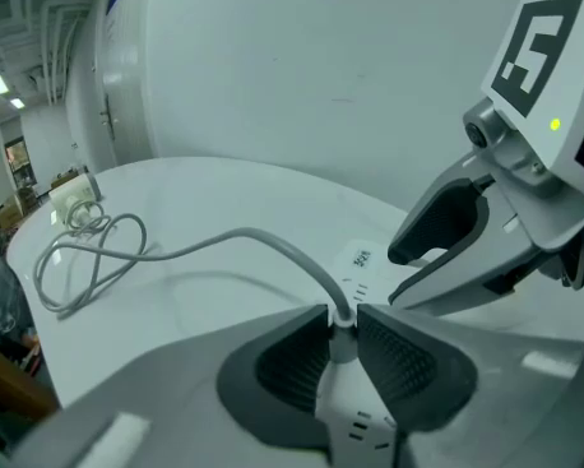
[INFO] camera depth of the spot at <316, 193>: 34.8 centimeters
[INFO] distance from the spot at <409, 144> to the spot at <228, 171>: 40.9 centimeters
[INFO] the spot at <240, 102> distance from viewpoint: 43.1 centimeters
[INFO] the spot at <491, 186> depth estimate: 7.0 centimeters
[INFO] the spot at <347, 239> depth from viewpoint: 24.2 centimeters
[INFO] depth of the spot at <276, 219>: 28.7 centimeters
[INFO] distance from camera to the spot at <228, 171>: 45.9 centimeters
